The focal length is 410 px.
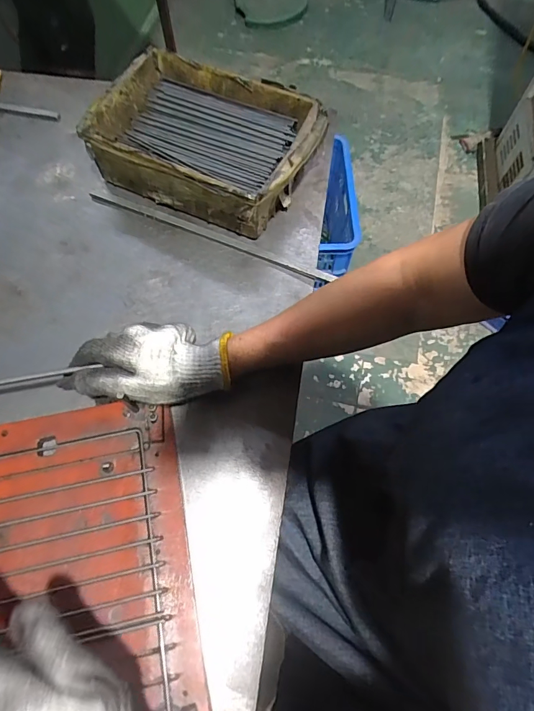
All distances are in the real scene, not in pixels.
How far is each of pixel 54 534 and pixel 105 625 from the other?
0.086m

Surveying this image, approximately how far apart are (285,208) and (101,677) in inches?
18.98

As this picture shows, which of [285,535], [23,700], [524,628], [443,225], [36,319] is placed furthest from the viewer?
[443,225]

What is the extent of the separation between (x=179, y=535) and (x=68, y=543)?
9.5 centimetres

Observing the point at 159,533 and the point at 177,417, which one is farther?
the point at 177,417

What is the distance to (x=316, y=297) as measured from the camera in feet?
1.209

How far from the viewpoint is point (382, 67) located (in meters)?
1.694

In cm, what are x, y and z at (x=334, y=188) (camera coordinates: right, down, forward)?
(20.7, -51.3, 125.3)

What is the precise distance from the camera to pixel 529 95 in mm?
1296

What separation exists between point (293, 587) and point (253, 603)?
0.171 metres

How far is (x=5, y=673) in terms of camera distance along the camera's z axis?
25.3 centimetres

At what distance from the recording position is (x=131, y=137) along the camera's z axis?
513 mm

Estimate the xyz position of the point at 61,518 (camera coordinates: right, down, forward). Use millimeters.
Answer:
(-181, 144, 358)

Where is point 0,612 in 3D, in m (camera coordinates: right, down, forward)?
(-0.213, 0.206, 0.326)

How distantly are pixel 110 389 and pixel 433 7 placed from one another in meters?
2.376

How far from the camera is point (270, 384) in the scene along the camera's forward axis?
16.55 inches

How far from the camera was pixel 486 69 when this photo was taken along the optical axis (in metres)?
1.649

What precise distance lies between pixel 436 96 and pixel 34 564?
78.22 inches

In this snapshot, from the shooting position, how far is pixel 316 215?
517 mm

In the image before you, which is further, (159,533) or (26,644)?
(159,533)

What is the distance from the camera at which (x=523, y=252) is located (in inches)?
9.92

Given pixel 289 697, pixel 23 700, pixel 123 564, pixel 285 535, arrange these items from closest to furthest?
pixel 23 700 → pixel 123 564 → pixel 285 535 → pixel 289 697
